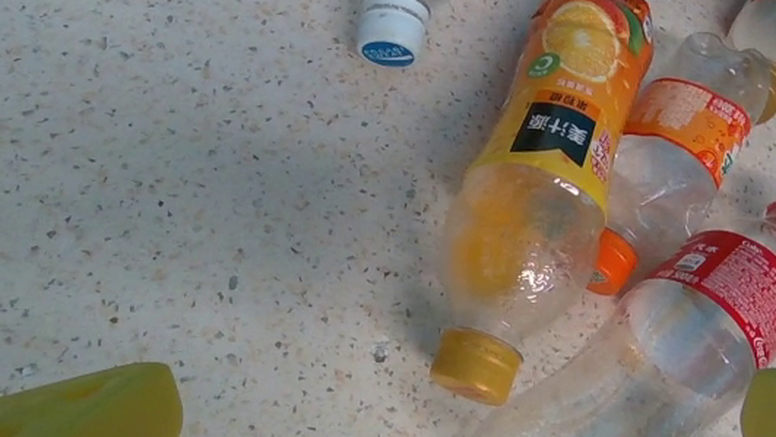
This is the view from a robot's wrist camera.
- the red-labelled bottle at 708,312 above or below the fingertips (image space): above
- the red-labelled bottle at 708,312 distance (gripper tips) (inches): 6.6
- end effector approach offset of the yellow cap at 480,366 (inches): 3.1
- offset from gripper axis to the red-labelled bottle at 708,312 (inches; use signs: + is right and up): (+3.9, -2.9)
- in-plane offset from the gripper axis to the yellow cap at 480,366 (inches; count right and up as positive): (+0.3, -2.8)
